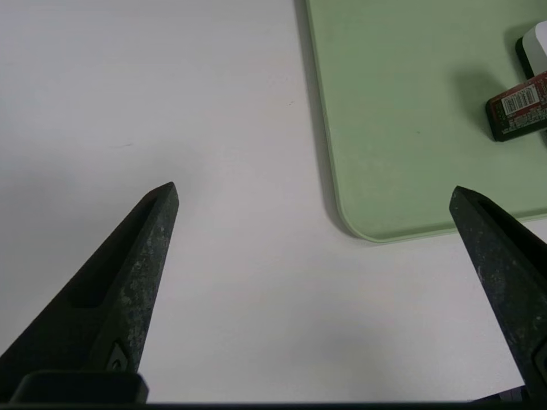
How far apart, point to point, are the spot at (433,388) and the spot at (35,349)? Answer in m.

0.305 metres.

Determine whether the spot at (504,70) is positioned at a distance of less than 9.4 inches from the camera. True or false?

False.

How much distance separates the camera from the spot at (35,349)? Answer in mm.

66 millimetres.

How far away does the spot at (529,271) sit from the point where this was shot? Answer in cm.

8.3 centimetres.

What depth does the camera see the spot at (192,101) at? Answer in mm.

272 millimetres.

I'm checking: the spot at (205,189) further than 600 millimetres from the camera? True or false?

False.

